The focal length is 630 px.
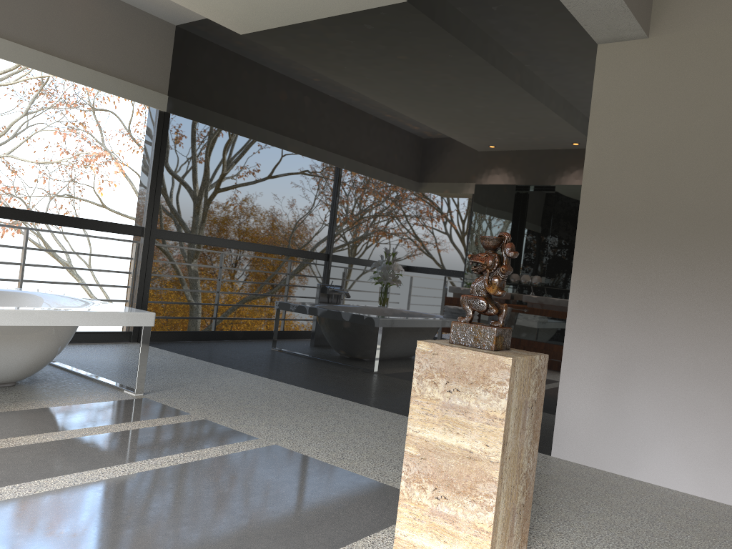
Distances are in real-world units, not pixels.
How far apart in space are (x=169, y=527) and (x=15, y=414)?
1.54m

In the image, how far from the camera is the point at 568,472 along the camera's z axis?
323 cm

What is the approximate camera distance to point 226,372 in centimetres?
492

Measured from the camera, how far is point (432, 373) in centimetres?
198

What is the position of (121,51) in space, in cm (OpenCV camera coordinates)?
(-214, -190, 555)

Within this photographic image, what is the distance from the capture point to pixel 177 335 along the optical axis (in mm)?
5587

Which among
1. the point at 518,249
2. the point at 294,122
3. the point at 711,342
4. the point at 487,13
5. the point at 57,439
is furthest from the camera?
the point at 294,122

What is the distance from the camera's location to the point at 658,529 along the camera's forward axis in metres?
2.56

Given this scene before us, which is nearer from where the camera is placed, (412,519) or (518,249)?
(412,519)

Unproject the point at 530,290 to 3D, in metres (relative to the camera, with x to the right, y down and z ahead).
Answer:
(0.95, 0.13, 3.67)

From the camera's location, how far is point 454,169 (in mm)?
4033

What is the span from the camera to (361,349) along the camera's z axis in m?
4.37

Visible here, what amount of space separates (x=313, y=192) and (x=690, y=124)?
2555 millimetres

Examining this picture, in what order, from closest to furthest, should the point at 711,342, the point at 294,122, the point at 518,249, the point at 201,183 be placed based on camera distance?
the point at 711,342
the point at 518,249
the point at 294,122
the point at 201,183

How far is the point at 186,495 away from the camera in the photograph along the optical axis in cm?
234

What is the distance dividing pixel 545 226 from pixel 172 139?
3.70 m

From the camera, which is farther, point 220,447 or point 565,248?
point 565,248

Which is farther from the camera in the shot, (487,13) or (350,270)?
(350,270)

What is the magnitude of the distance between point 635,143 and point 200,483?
8.95ft

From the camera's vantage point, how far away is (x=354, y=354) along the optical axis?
4404 millimetres

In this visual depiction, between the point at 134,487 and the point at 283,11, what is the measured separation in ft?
12.1

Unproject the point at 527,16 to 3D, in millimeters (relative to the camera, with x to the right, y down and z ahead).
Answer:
(970, -1517, 3815)

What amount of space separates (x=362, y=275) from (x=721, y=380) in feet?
7.42
